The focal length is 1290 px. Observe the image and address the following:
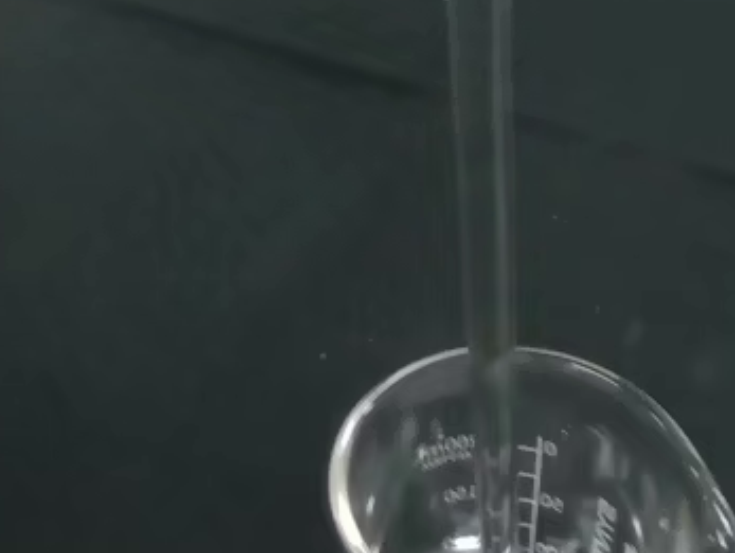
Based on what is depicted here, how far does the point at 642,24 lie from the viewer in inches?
21.15

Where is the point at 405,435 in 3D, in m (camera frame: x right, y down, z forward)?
(0.008, 0.033, 0.267)

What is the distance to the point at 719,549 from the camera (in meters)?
0.238

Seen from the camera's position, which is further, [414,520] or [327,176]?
[327,176]

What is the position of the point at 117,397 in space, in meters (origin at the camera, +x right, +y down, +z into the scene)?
(-0.076, 0.037, 0.390)

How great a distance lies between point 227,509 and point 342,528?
0.429 ft

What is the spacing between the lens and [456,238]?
442 millimetres

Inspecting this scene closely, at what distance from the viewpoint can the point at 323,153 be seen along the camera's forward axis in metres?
0.477

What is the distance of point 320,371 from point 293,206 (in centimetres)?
8.1

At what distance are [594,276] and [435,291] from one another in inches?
2.04

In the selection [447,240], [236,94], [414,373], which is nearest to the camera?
[414,373]

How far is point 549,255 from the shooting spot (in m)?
0.435

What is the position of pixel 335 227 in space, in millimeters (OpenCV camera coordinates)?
(-11, -17, 446)

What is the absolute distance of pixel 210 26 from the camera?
0.544 metres

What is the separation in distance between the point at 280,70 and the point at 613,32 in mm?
136

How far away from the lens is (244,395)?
390mm

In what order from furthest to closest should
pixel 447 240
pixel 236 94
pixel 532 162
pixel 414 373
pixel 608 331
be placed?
pixel 236 94 → pixel 532 162 → pixel 447 240 → pixel 608 331 → pixel 414 373

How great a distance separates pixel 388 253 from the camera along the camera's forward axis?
43.7cm

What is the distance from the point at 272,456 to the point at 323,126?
0.529 feet

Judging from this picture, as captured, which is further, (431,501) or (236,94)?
(236,94)

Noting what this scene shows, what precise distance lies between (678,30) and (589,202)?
119mm

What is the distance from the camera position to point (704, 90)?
19.79 inches

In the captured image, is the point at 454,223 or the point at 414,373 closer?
the point at 414,373
